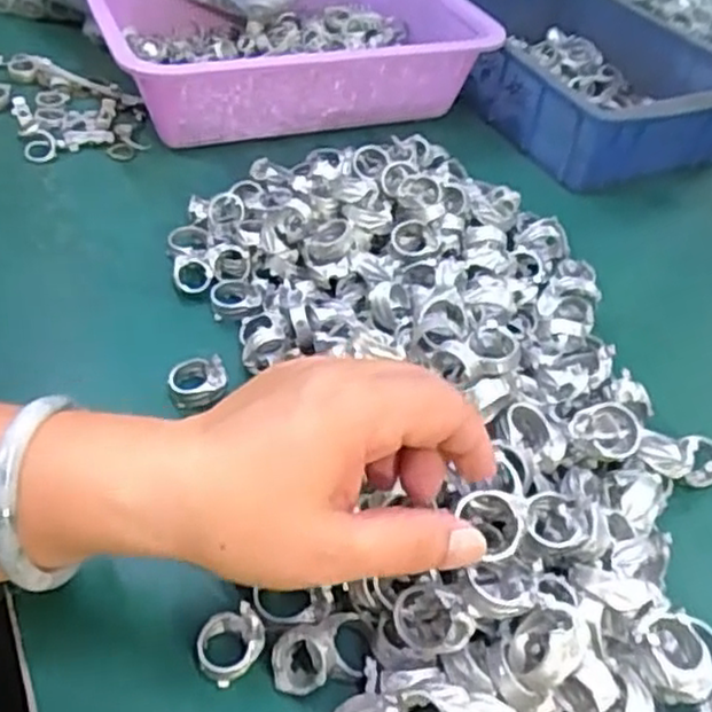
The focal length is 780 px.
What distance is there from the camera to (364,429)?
0.26 metres

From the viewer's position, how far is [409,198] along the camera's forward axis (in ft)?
1.53

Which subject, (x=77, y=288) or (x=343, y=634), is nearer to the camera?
(x=343, y=634)

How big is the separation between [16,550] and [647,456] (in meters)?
0.28

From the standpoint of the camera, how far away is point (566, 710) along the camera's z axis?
305mm

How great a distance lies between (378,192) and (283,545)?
0.27 meters

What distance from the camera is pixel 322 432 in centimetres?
25.4

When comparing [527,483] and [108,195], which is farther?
[108,195]

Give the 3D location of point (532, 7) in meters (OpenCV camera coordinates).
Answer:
(0.167, -0.330, 0.722)

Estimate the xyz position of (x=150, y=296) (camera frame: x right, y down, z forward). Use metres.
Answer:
(-0.123, -0.036, 0.459)

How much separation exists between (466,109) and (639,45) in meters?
0.18

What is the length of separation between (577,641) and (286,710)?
109 millimetres

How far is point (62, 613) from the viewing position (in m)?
0.32

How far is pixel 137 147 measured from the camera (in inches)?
21.99

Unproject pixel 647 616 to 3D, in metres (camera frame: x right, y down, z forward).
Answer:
(0.106, 0.094, 0.304)

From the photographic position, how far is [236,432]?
0.26 metres

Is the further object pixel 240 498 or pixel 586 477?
pixel 586 477

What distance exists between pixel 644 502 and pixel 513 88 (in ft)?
1.26

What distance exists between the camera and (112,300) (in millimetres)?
454

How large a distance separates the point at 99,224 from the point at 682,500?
0.37 meters

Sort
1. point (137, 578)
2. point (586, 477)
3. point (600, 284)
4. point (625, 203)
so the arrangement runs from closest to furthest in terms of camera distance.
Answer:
point (137, 578), point (586, 477), point (600, 284), point (625, 203)

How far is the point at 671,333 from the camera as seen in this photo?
0.49 metres

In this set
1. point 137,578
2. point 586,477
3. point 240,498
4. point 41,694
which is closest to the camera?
point 240,498
